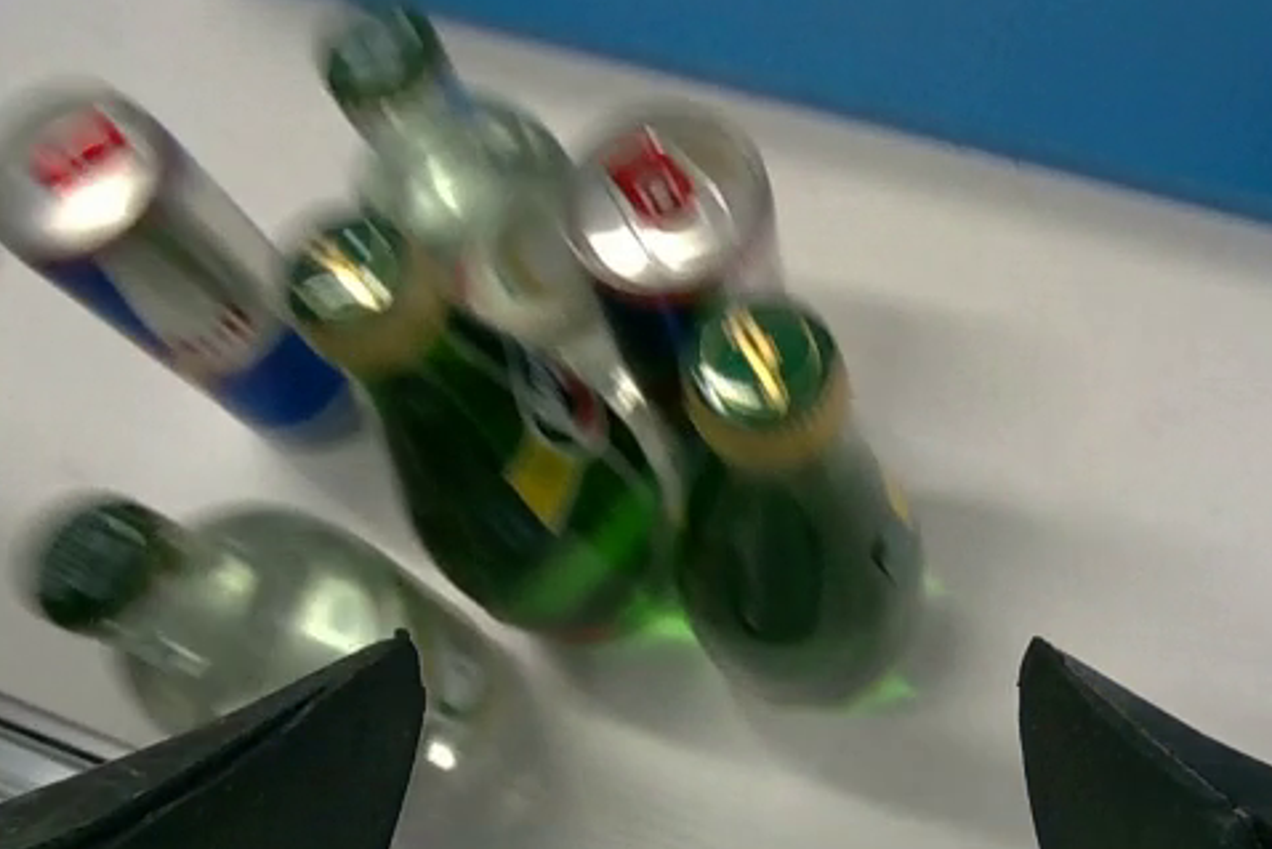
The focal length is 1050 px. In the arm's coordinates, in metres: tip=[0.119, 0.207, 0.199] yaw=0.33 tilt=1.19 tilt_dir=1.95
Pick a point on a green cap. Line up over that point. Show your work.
Green cap: at (102, 554)
Where the gripper would land: (820, 787)
Error right in the image: about -0.126 m
Error up in the image: about 0.031 m
Image right, in the arm's axes = (cos(yaw), sin(yaw)) = (cos(0.33), sin(0.33)) = (0.946, 0.324)
Image up, in the arm's axes = (-sin(yaw), cos(yaw)) = (-0.324, 0.946)
Move = error right * image right + error up * image up = -0.126 * (0.946, 0.324) + 0.031 * (-0.324, 0.946) = (-0.129, -0.011) m
Target = tip + move = (0.119, 0.207) + (-0.129, -0.011) = (-0.010, 0.196) m
Length of the move = sqrt((-0.129)^2 + (-0.011)^2) = 0.129 m
Lined up already (within 0.02 m)? 0.129 >= 0.02, so no
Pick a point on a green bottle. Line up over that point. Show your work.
Green bottle: at (799, 546)
Where the gripper would land: (820, 787)
Error right in the image: about 0.005 m
Error up in the image: about 0.040 m
Image right, in the arm's axes = (cos(yaw), sin(yaw)) = (cos(0.33), sin(0.33)) = (0.946, 0.324)
Image up, in the arm's axes = (-sin(yaw), cos(yaw)) = (-0.324, 0.946)
Move = error right * image right + error up * image up = 0.005 * (0.946, 0.324) + 0.040 * (-0.324, 0.946) = (-0.008, 0.039) m
Target = tip + move = (0.119, 0.207) + (-0.008, 0.039) = (0.111, 0.246) m
Length of the move = sqrt((-0.008)^2 + 0.039^2) = 0.040 m
Lined up already (within 0.02 m)? 0.040 >= 0.02, so no
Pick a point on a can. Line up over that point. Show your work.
Can: at (89, 190)
Where the gripper would land: (820, 787)
Error right in the image: about -0.179 m
Error up in the image: about 0.143 m
Image right, in the arm's axes = (cos(yaw), sin(yaw)) = (cos(0.33), sin(0.33)) = (0.946, 0.324)
Image up, in the arm's axes = (-sin(yaw), cos(yaw)) = (-0.324, 0.946)
Move = error right * image right + error up * image up = -0.179 * (0.946, 0.324) + 0.143 * (-0.324, 0.946) = (-0.216, 0.077) m
Target = tip + move = (0.119, 0.207) + (-0.216, 0.077) = (-0.097, 0.284) m
Length of the move = sqrt((-0.216)^2 + 0.077^2) = 0.229 m
Lined up already (within 0.02 m)? 0.229 >= 0.02, so no
